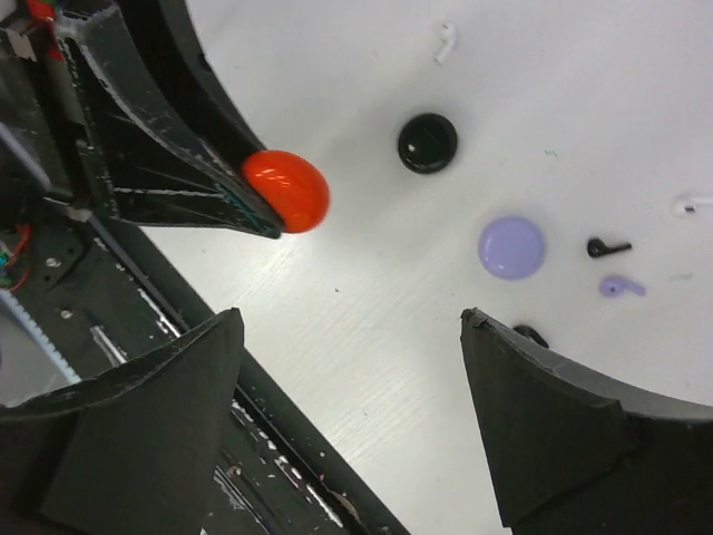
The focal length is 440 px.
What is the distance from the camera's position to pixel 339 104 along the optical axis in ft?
1.230

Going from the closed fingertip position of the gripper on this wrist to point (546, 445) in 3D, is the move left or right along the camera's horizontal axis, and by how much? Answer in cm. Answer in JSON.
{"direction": "right", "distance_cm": 3.9}

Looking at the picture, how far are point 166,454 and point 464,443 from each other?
326 mm

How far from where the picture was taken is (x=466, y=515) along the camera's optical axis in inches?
14.53

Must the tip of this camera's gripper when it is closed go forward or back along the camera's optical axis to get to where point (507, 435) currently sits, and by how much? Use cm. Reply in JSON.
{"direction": "back", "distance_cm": 4.5}

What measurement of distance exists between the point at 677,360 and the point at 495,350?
0.308m

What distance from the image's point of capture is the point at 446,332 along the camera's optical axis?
36.6 cm

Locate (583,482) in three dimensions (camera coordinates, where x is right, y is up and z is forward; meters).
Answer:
(0.037, -0.035, 0.070)

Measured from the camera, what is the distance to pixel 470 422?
14.36 inches

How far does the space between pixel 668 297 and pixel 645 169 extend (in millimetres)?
99

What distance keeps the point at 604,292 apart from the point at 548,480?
29.9 cm

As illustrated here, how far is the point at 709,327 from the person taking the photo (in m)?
0.326

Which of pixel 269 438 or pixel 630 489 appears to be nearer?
pixel 630 489

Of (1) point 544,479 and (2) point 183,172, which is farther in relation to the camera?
(2) point 183,172

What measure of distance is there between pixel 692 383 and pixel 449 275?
0.201m

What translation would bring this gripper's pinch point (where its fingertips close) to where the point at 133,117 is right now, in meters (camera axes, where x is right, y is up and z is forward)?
(-0.081, 0.073, 0.011)

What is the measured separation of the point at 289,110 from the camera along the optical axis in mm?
384

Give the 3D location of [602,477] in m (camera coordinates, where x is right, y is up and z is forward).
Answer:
(0.037, -0.032, 0.065)

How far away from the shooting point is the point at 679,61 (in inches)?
12.70

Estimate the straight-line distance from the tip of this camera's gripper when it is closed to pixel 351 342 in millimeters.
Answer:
238

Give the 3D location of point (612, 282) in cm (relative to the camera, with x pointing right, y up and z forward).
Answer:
(19.7, -1.0, 33.2)

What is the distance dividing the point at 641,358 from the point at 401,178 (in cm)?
23.7

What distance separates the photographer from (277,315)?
0.395 meters

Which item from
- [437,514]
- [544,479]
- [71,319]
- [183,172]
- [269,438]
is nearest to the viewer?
[544,479]

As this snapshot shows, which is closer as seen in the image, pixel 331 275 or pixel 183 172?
pixel 183 172

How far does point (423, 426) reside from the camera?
1.224 feet

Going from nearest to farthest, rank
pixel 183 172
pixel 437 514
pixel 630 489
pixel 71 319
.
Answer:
pixel 630 489, pixel 183 172, pixel 437 514, pixel 71 319
